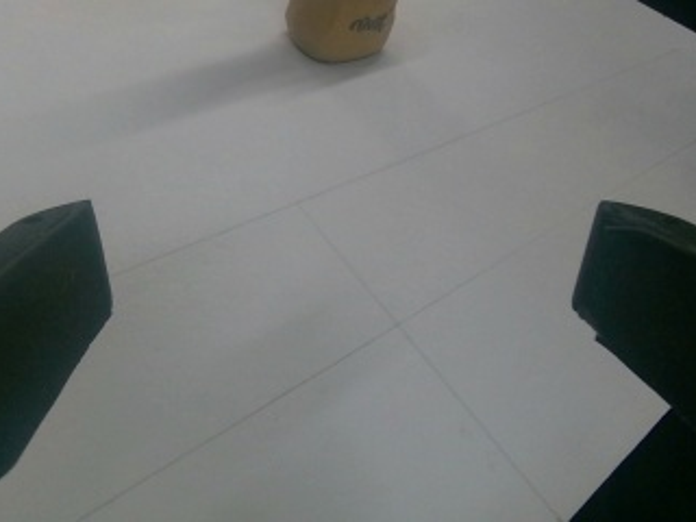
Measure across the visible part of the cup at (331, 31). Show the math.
True size ≈ 8.0 cm
Edges: (288, 31), (390, 31)
Size in pixels = 390 − 288 = 102 px
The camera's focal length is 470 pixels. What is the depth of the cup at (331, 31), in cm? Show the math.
Depth = focal length × true size / size in pixels = 470 × 8.0 / 102 = 36.9 cm
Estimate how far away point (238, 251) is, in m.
0.25
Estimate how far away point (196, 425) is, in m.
0.19
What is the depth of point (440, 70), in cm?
39.2
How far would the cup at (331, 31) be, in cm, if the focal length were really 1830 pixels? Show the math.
Depth = focal length × true size / size in pixels = 1830 × 8.0 / 102 = 143.5 cm
